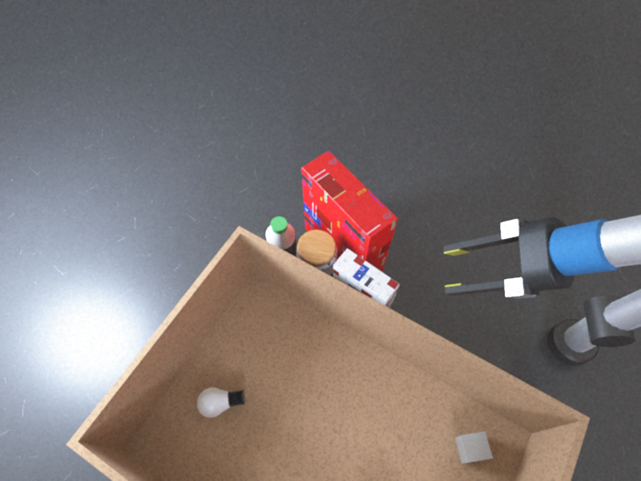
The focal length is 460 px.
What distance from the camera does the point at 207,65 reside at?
121.7 cm

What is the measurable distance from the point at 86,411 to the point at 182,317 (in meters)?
0.268

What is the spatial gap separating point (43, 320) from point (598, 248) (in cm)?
92.7

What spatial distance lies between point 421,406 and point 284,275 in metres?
0.333

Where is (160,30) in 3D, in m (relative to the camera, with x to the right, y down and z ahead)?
(-0.445, -0.586, 1.284)

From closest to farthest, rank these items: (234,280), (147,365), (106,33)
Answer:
(147,365) < (234,280) < (106,33)

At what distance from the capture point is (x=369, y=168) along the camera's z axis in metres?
1.055

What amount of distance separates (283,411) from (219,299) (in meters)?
0.227

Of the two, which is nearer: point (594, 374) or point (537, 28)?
point (594, 374)

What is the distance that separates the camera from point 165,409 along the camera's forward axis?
80.6 centimetres

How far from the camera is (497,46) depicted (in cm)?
124.9

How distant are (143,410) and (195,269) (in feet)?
0.925

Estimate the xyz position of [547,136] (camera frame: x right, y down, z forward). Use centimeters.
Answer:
(54.2, -24.7, 109.8)

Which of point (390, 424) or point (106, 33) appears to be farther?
point (106, 33)

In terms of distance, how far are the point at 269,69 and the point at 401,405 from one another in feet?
2.900

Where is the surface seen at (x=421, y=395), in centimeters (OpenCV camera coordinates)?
(17.9, 27.5, 81.6)

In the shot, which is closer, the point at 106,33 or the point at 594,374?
the point at 594,374

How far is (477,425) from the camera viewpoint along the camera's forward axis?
0.792 meters

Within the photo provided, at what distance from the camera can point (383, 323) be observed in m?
0.752

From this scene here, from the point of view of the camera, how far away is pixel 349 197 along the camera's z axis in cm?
76.3

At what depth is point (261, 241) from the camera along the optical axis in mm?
773

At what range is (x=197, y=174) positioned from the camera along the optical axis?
1.049m

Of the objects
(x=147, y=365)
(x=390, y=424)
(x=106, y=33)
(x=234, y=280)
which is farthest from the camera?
(x=106, y=33)
